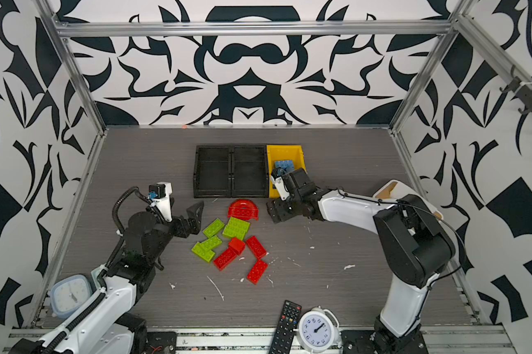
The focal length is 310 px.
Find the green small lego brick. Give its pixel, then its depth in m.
(217, 225), 0.969 m
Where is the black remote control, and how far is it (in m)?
(291, 312), 0.801 m
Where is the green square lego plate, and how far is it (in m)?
(235, 228), 0.948 m
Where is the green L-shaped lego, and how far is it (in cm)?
(205, 249), 89.1 cm
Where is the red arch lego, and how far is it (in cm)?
(243, 210), 98.3 cm
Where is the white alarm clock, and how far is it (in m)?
(318, 332), 0.755 m
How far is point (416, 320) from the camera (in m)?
0.611
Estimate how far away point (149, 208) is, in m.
0.789
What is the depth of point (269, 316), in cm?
80.5
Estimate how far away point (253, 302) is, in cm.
82.8
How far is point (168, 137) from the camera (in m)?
1.219
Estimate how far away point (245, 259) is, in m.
0.903
